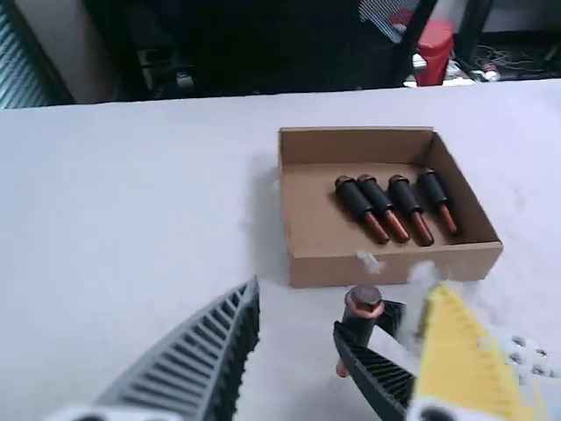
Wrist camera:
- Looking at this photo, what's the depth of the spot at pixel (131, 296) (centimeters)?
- 29.1 cm.
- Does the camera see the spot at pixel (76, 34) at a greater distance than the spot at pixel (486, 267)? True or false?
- True.
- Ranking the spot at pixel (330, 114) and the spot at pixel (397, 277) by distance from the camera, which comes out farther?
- The spot at pixel (330, 114).
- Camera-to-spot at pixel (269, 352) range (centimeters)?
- 26.2 cm.
